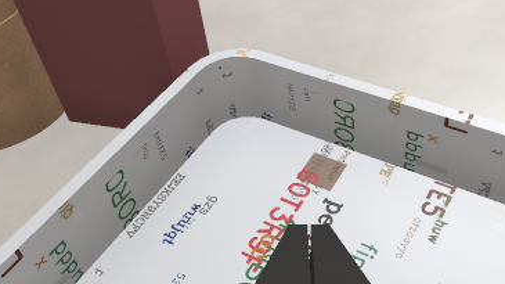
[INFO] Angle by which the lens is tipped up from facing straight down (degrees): 45
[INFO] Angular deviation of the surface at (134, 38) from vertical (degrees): 0
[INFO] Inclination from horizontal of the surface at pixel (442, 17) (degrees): 0
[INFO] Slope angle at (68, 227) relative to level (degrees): 90
